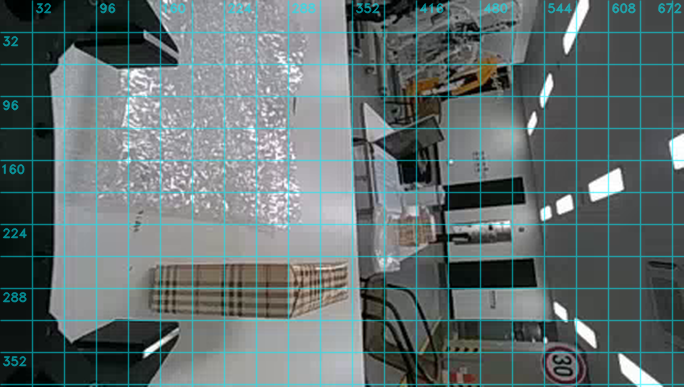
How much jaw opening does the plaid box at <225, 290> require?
3.1 cm
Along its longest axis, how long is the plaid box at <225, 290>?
14.2 cm
